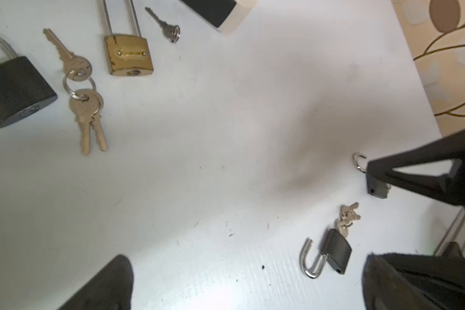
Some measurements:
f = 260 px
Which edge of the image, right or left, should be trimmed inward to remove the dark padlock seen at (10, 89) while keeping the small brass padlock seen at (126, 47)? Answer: left
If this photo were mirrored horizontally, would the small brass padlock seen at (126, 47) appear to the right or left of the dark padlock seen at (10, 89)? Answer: left
